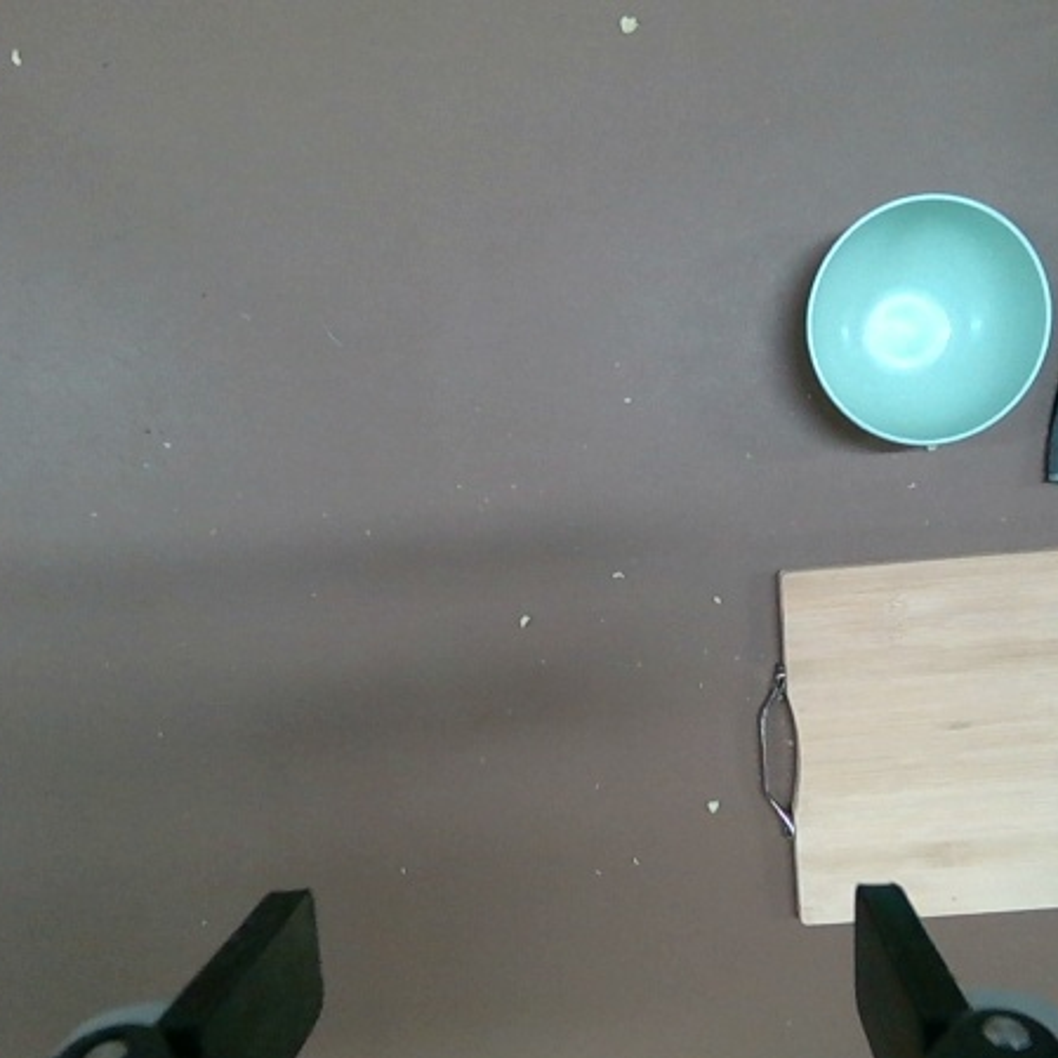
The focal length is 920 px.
**Suppose a robot must pull the round blue bowl seen at (929, 316), not push it, so it ends up further off-centre in the image. Which side of the round blue bowl seen at (929, 316) should the gripper hold, left or right?**
right

**Sharing only one half of the picture, right or left, which half would mostly leave out the round blue bowl seen at (929, 316)?**
left

